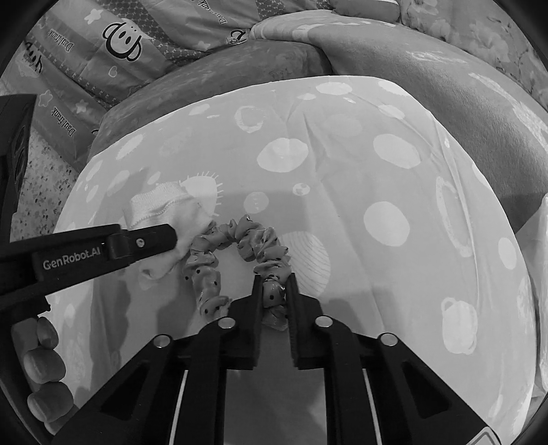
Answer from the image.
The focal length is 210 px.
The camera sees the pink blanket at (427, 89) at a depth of 236 mm.
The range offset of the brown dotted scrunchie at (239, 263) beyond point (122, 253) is 45 mm.
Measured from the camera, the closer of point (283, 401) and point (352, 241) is point (283, 401).
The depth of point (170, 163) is 211 mm.
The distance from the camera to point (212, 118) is 242 mm.
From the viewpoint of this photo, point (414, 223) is 127 mm away.
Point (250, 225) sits 135 mm from the camera.
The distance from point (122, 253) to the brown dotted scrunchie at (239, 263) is 74 mm.
